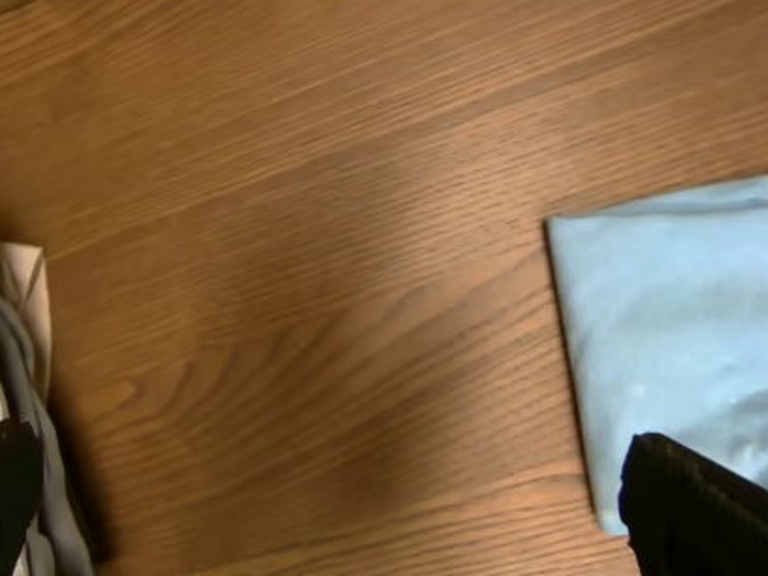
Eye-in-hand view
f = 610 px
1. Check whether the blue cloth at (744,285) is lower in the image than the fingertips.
no
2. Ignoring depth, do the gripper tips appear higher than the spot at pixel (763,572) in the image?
yes
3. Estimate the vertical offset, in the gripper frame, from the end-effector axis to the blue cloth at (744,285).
down 9.4 centimeters
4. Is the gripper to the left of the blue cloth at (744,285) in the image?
yes
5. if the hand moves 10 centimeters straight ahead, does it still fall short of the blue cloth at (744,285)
yes
